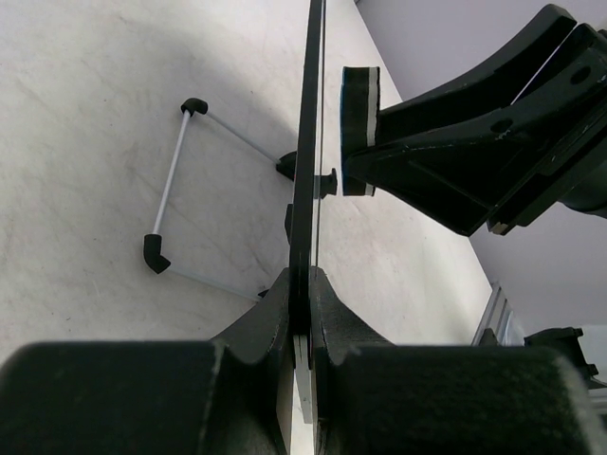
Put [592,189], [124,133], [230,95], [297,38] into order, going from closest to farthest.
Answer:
1. [592,189]
2. [124,133]
3. [230,95]
4. [297,38]

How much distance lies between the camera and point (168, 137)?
29.1cm

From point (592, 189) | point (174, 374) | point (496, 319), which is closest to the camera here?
point (174, 374)

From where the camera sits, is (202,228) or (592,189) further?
(202,228)

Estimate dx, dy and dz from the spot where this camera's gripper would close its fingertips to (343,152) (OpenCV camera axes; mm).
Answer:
(22, -60, 45)

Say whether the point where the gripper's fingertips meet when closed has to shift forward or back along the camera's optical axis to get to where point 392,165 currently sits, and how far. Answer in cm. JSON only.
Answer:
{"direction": "forward", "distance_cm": 4.2}

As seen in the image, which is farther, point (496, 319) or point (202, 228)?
point (496, 319)

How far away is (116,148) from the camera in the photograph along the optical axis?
254 millimetres

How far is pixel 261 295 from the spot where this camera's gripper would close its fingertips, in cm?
15.8

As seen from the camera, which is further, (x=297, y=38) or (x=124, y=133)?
(x=297, y=38)

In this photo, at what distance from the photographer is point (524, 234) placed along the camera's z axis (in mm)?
786

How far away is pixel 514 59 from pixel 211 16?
0.33 meters

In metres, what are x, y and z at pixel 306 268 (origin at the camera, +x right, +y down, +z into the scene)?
(0.000, 0.012, 0.124)

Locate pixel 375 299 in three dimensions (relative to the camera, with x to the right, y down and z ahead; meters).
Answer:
(0.081, 0.076, 0.432)

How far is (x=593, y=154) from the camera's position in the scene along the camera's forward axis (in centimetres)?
15.4

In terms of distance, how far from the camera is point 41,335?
0.18m

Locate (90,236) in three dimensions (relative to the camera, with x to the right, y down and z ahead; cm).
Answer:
(-12.8, 0.2, 22.0)

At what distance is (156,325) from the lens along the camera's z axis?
230 mm

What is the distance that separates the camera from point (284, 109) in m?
0.43

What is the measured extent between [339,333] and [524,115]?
5.24 inches

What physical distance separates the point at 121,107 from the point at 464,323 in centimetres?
57.2

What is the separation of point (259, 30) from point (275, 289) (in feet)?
1.45

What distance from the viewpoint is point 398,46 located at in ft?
2.77

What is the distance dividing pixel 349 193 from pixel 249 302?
12.5 cm

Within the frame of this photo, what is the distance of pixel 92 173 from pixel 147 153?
0.153ft

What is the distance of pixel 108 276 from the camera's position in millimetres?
219

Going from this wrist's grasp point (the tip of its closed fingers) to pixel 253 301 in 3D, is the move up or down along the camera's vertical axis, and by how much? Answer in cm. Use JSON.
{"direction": "down", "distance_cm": 3.7}
